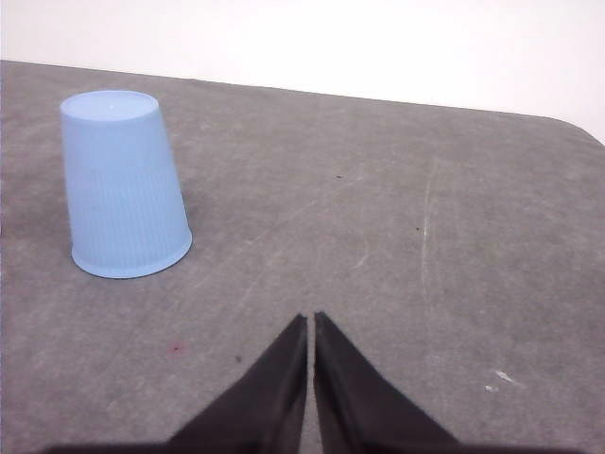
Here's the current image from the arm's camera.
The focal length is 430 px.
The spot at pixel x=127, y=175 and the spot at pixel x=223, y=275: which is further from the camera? the spot at pixel x=223, y=275
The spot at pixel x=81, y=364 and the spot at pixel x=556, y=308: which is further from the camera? the spot at pixel x=556, y=308
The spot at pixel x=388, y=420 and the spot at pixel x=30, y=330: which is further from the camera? the spot at pixel x=30, y=330
